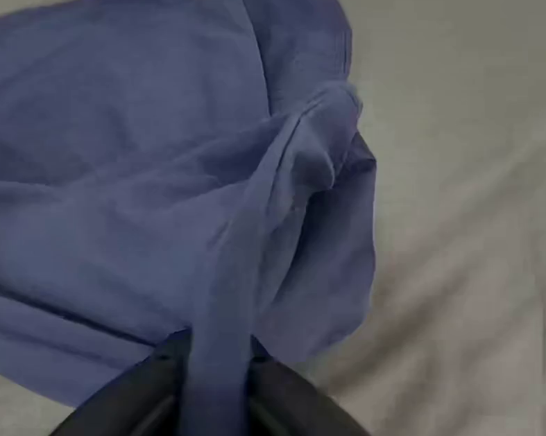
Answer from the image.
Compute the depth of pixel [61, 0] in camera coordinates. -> 35.9 cm
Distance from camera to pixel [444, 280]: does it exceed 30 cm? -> Nope
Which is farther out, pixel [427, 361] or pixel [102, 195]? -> Pixel [102, 195]
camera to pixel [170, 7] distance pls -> 29.7 cm
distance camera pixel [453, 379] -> 16.8 cm
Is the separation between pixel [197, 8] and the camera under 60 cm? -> Yep
